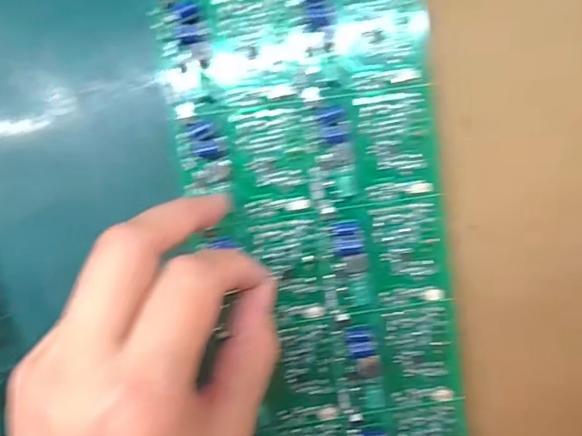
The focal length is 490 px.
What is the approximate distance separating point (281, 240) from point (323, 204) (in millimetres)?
23

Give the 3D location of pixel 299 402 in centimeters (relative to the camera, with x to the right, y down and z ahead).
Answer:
(0.4, 8.1, 20.8)

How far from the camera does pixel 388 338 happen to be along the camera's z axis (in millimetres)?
208

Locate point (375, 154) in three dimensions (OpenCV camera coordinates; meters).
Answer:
(0.036, -0.026, 0.204)

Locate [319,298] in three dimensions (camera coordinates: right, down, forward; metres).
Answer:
(0.012, 0.035, 0.205)

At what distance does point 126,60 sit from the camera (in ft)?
0.713

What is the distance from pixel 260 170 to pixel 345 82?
0.163 feet

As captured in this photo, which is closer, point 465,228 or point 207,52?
point 207,52

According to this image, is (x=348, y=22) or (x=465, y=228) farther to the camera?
(x=465, y=228)

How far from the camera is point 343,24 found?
0.656 ft

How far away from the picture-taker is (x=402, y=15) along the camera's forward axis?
0.659 feet

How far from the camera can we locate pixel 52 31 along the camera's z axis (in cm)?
21.5

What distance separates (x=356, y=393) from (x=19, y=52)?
20.4 centimetres

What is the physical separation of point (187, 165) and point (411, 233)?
98 mm

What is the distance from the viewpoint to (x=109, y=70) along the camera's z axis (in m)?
0.218

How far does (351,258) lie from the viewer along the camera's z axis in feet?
0.676

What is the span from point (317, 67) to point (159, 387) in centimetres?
13.7

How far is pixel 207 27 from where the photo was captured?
0.199m

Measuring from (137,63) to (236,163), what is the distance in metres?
0.064

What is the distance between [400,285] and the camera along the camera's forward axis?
0.680 feet
